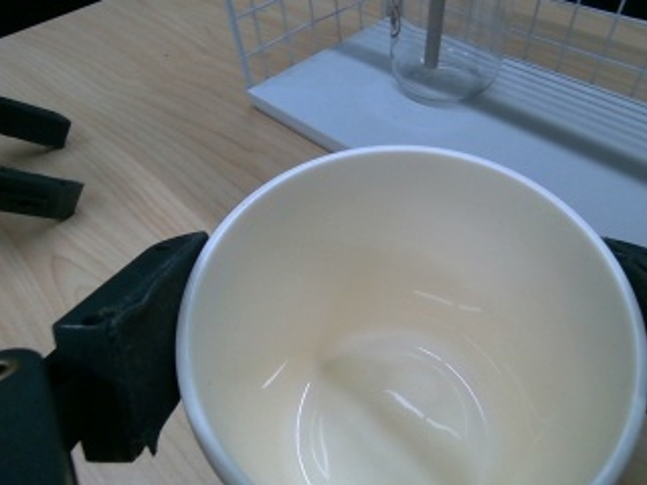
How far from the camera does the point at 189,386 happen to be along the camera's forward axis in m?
0.072

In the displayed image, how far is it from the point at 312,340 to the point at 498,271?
0.179 feet

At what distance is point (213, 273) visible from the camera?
8.6cm

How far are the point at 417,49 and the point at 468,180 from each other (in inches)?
7.36

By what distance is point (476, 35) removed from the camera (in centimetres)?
23.8

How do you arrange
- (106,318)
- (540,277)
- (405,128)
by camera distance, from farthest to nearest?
1. (405,128)
2. (540,277)
3. (106,318)

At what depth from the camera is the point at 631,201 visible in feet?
0.683

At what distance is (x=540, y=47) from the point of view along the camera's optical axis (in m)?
0.343

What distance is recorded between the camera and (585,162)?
229mm

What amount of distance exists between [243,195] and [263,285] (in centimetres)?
17.8

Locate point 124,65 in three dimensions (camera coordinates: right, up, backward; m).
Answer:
(-0.171, 0.153, -0.395)

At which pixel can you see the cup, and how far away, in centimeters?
[409,326], 13.1 centimeters

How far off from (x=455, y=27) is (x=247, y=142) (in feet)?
0.492

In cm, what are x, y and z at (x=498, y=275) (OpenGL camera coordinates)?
(4.3, -0.8, -10.4)

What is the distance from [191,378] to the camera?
0.239 ft

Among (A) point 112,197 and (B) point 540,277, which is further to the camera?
(A) point 112,197

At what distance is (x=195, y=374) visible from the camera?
0.244ft

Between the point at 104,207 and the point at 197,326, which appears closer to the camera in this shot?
the point at 197,326
